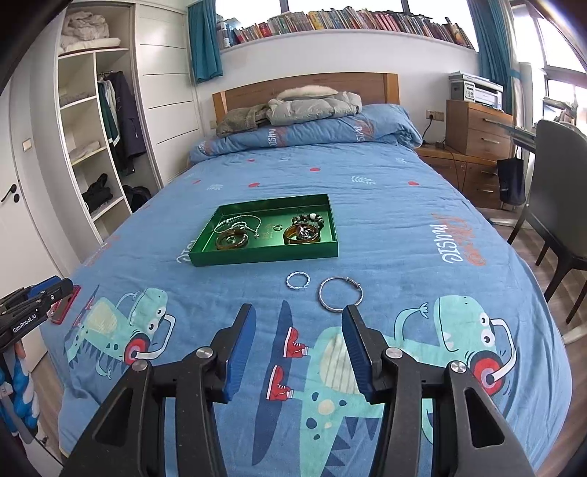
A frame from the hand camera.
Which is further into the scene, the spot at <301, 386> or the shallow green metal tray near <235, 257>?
the shallow green metal tray near <235, 257>
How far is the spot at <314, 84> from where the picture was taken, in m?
roughly 1.442 m
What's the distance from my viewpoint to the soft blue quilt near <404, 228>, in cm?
roughly 47.2 cm
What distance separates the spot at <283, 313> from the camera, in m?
roughly 0.328 m
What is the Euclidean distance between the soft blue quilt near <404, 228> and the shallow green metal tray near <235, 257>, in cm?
roughly 36.9 cm
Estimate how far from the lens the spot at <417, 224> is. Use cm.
roughly 47.9 cm
